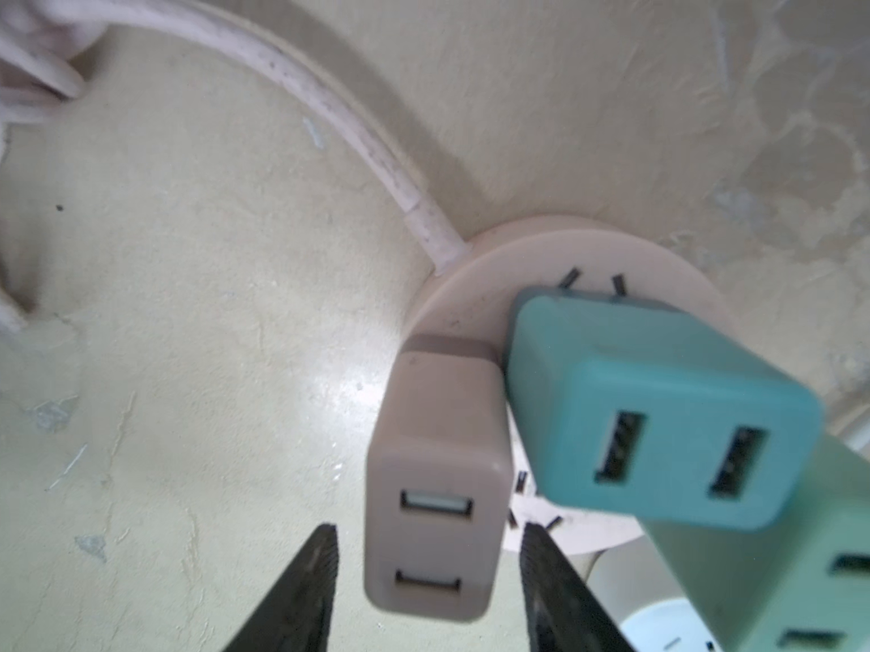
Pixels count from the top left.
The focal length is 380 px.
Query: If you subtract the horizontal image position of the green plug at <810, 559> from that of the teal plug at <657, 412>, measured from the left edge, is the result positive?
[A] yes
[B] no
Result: [B] no
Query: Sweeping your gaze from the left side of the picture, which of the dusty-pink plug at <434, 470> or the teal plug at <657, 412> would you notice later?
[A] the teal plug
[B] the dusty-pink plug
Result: [A] the teal plug
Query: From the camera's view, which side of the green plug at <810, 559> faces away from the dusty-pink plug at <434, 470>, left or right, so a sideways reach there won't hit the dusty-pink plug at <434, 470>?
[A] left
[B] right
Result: [B] right
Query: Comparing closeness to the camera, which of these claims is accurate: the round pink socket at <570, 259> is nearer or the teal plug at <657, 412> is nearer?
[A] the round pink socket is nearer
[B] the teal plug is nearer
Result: [B] the teal plug is nearer
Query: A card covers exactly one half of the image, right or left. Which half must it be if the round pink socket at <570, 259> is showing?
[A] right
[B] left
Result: [B] left
